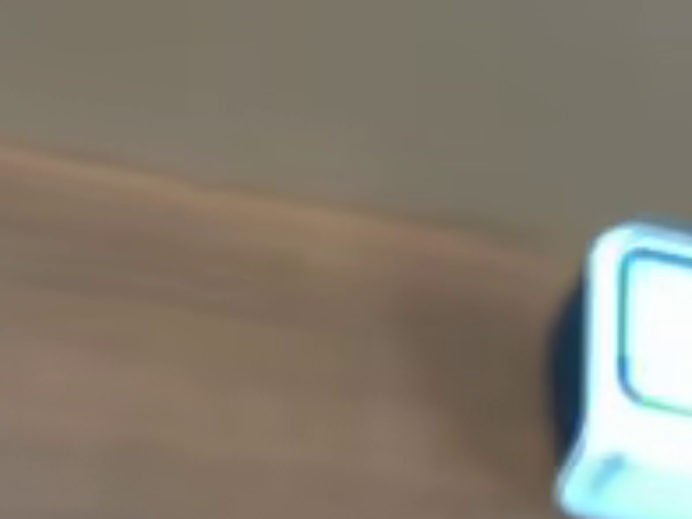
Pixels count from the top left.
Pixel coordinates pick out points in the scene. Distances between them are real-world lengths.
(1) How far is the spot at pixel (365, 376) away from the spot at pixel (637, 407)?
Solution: 13.3cm.
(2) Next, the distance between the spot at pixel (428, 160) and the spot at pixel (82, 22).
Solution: 20.5cm.
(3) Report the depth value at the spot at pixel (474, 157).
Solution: 65.4cm.
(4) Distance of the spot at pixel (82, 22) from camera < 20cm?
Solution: No.
